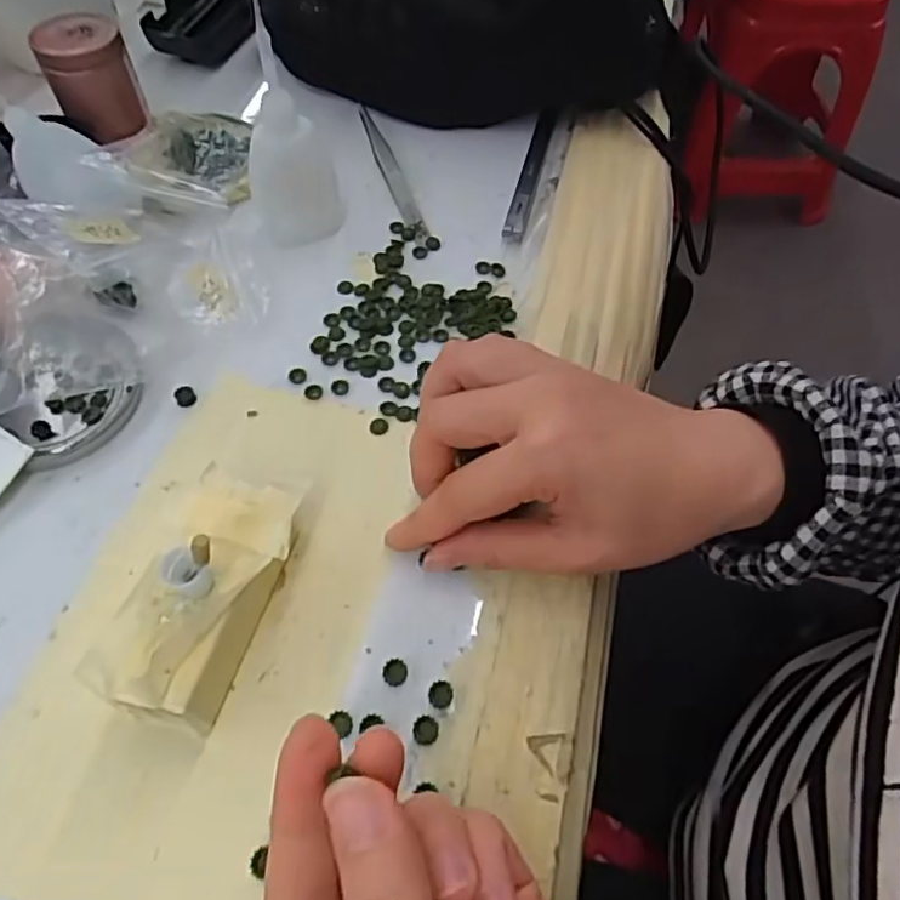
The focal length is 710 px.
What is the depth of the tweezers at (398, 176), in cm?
42.5
